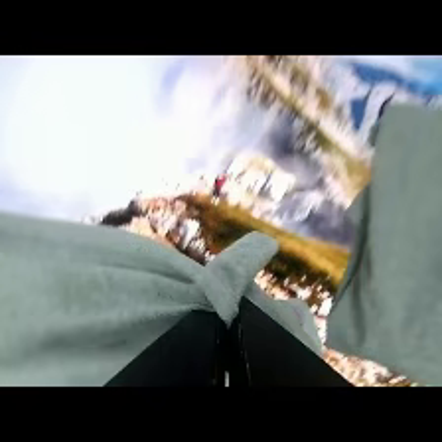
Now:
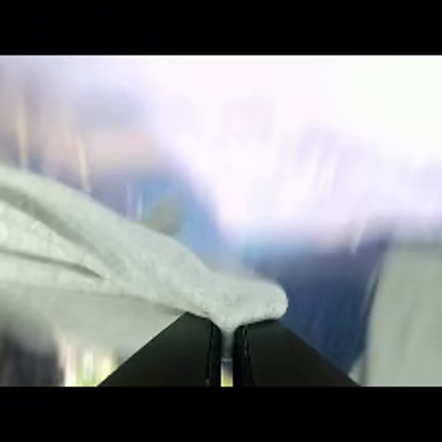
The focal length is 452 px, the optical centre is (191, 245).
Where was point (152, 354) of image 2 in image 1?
on the gripper
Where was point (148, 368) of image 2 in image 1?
on the gripper
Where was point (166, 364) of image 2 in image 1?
on the gripper
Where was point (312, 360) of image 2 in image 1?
on the gripper
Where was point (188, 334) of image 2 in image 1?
on the gripper
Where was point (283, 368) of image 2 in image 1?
on the gripper
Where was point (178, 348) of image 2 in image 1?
on the gripper
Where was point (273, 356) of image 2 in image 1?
on the gripper
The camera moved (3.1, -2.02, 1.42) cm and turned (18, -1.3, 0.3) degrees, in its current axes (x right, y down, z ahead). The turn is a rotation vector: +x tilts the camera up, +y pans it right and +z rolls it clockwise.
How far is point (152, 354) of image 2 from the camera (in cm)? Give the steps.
Match in image 1: it moves with the camera, so can't triangulate
Estimated depth ~ 11.8 cm
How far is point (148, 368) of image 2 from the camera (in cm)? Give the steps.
Match in image 1: it moves with the camera, so can't triangulate
Estimated depth ~ 11.0 cm
